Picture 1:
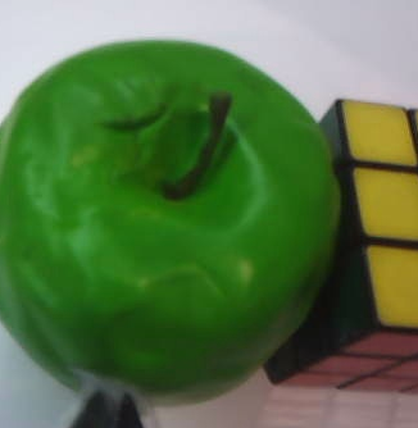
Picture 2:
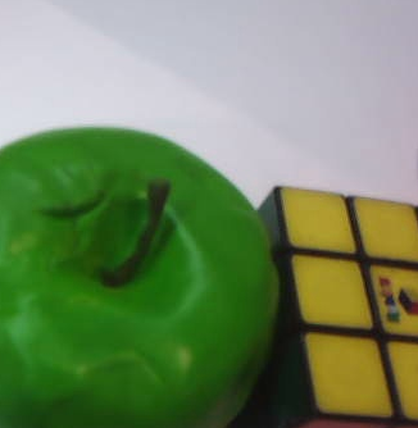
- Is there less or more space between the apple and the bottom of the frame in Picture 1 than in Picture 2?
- more
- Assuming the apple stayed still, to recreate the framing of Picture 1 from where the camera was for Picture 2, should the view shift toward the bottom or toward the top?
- toward the bottom
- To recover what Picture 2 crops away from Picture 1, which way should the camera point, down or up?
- down
